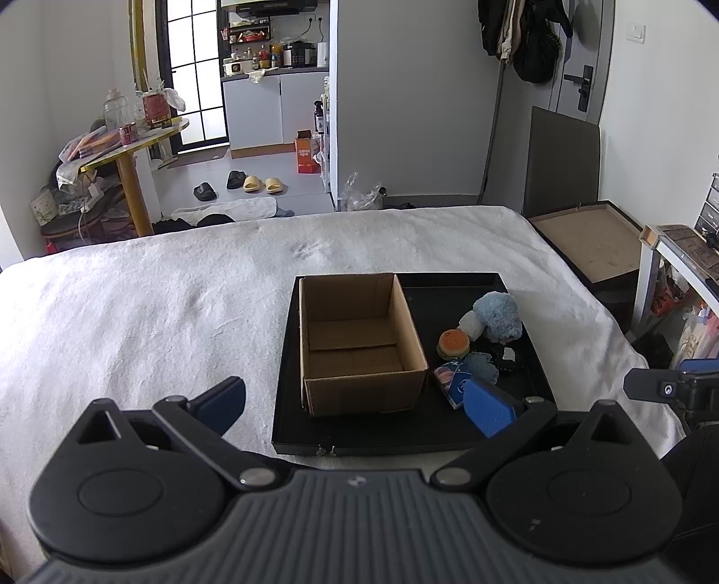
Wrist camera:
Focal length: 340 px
[request] Tell me how far into the scene the point at 125,349 sits, measured from the camera. Measure in centimetres. No need to be exact.
[reply] 53 cm
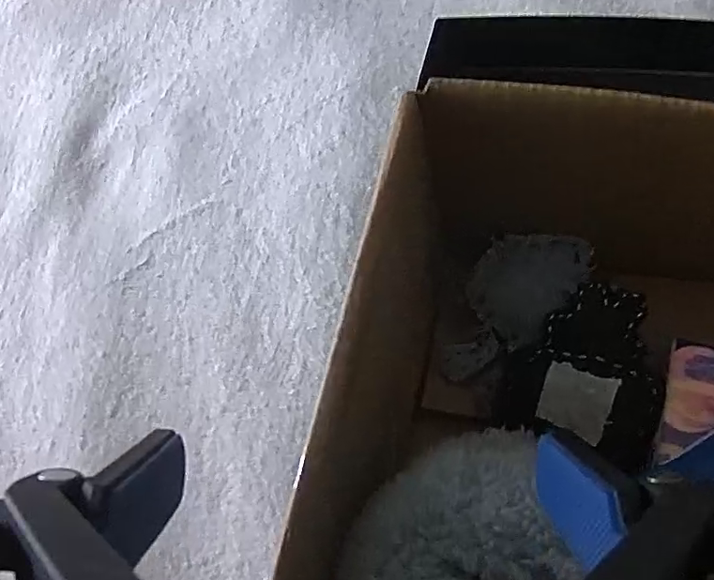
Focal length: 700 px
[request] Tell me how far into the scene the point at 347,168 sits, measured from the camera. Measure in centimetres. No need to be exact.
[reply] 34 cm
